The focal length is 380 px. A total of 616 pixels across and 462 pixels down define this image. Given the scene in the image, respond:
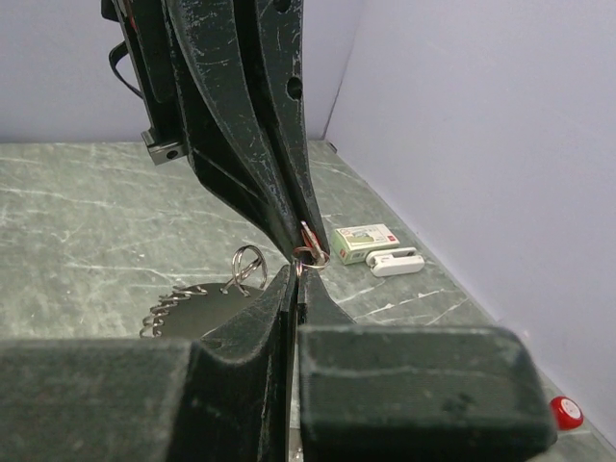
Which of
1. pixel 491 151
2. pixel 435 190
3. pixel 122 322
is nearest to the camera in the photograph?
pixel 122 322

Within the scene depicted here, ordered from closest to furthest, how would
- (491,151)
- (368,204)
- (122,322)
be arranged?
(122,322) < (491,151) < (368,204)

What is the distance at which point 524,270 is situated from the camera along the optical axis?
60.8cm

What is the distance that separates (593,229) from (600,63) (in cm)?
21.8

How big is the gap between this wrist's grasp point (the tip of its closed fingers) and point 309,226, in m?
0.031

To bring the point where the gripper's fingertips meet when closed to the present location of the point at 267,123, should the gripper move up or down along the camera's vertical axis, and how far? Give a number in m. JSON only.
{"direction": "up", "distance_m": 0.062}

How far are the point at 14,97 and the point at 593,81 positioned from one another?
2.880ft

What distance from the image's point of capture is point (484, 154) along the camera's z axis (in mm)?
638

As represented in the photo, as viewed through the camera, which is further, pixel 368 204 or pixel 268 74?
pixel 368 204

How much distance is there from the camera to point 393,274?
2.139ft

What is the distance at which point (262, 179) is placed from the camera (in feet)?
0.524

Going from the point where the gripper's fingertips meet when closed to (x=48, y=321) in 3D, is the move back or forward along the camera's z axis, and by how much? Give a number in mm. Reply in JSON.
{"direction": "forward", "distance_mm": 279}

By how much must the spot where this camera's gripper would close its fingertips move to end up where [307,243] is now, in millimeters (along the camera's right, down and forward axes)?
(0, -10, 26)

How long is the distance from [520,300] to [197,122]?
2.031 feet

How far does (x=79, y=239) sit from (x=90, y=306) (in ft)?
0.403

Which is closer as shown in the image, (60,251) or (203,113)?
(203,113)

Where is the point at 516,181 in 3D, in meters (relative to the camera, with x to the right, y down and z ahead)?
(0.320, -0.075, 0.599)

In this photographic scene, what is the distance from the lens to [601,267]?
514 millimetres

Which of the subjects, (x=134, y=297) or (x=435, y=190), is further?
(x=435, y=190)

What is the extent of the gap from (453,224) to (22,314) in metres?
0.667

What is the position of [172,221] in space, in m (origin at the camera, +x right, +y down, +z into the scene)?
(-0.229, -0.010, 0.606)

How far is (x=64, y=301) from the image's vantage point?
0.452 m

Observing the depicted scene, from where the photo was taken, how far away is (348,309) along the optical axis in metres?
0.569

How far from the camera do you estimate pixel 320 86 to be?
906 mm

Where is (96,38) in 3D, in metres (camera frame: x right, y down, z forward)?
(-0.362, -0.316, 0.621)

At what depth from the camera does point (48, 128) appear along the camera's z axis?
67.6cm

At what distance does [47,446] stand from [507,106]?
0.684 metres
